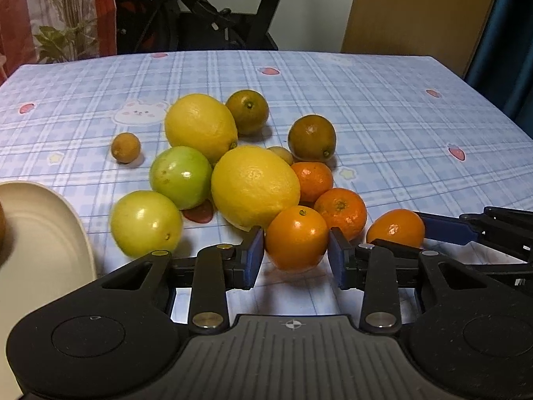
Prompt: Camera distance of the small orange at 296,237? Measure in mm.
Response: 137 millimeters

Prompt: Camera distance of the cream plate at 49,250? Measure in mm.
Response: 147 millimeters

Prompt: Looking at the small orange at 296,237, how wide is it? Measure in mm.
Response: 31 millimeters

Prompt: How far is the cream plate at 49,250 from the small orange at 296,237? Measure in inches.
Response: 7.0 inches

